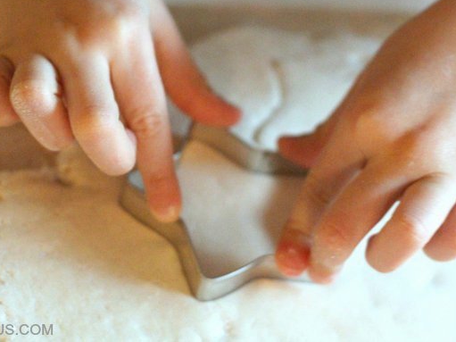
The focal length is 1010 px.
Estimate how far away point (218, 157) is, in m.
0.403
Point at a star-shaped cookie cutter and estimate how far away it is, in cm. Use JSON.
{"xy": [180, 227], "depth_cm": 36.3}
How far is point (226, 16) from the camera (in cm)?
47.8
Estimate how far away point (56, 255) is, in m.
0.359
